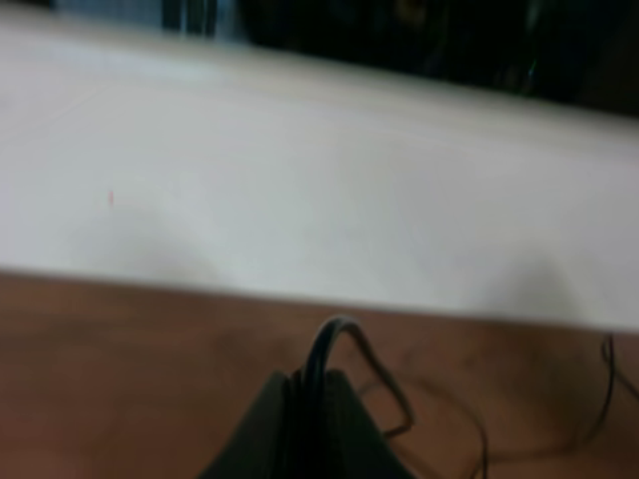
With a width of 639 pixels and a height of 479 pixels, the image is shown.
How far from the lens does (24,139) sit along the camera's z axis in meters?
0.516

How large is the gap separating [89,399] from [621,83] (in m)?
0.813

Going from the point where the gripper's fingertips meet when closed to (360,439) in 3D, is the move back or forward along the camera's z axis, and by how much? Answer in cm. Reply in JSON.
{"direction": "back", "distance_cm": 3.1}

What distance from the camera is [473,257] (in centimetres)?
70.4

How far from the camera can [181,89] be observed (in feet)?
1.619

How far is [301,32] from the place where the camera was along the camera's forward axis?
505 mm

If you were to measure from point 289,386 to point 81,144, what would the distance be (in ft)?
1.802

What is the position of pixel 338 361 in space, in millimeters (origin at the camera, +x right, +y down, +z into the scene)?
(28, 185, 658)

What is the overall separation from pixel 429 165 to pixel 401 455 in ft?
1.269

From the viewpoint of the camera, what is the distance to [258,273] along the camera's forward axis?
69.4 centimetres

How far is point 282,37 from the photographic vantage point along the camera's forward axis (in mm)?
505

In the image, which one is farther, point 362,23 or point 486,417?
point 486,417

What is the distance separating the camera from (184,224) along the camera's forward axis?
24.34 inches

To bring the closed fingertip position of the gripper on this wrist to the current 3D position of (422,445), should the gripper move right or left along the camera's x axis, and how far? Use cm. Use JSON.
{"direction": "right", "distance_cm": 14.3}

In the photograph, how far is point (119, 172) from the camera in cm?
55.5

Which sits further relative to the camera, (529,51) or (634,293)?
(634,293)

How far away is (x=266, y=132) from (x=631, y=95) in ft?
1.652

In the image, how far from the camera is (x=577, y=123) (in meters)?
0.566

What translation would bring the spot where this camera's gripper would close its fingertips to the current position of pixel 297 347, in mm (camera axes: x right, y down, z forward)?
(-31, 132, 565)

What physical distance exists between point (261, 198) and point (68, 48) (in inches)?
11.09

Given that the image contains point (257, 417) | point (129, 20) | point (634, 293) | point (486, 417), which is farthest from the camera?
point (634, 293)

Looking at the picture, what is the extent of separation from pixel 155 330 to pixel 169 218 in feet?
0.547

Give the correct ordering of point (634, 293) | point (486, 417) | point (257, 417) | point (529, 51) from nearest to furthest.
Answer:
1. point (257, 417)
2. point (529, 51)
3. point (486, 417)
4. point (634, 293)

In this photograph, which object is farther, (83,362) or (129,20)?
(83,362)

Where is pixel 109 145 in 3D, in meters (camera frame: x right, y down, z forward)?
(-0.262, -0.117, 0.531)

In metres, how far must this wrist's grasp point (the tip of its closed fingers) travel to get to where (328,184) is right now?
0.508

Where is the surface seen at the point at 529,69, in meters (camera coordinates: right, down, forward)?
(0.272, -0.221, 0.566)
